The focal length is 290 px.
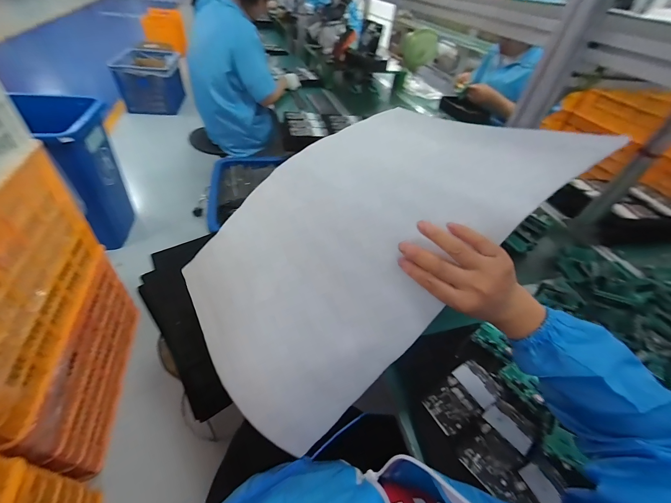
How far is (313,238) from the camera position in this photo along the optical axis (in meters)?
0.438

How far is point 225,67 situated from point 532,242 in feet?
4.521

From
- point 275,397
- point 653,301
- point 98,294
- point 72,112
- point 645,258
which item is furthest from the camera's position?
point 72,112

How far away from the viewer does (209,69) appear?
49.88 inches

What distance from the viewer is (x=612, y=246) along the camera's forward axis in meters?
0.907

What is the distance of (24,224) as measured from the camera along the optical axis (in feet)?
2.404

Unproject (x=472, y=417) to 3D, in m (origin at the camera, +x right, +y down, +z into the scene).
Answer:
(0.212, 0.256, 0.451)

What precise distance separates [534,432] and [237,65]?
1.553m

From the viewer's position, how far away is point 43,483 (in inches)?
26.90

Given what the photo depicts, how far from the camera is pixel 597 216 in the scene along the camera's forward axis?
0.909m

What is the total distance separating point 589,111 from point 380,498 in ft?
8.187

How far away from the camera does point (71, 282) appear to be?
3.050ft

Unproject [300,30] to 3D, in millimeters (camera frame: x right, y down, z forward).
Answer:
(-260, -1626, 2145)

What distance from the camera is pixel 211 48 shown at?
124.1cm

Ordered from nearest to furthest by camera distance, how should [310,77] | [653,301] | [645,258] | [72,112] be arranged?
[653,301], [645,258], [72,112], [310,77]

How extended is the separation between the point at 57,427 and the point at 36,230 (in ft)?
1.714

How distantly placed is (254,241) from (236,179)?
646 millimetres

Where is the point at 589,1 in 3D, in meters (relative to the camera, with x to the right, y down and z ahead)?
(0.353, -0.348, 0.406)

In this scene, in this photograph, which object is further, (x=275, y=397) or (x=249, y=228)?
(x=249, y=228)

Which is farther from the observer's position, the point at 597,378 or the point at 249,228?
the point at 249,228

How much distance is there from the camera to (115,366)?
1.086m

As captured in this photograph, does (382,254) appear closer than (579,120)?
Yes

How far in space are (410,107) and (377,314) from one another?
1.754m
